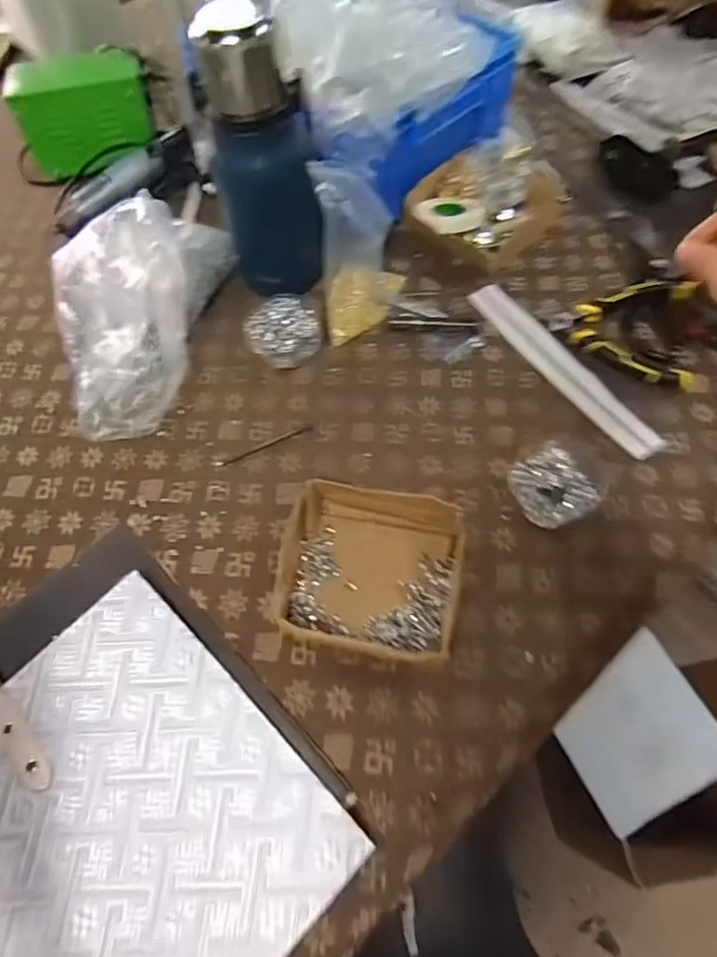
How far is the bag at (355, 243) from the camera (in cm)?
53.1
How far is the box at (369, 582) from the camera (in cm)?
42.7
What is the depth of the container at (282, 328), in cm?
54.5
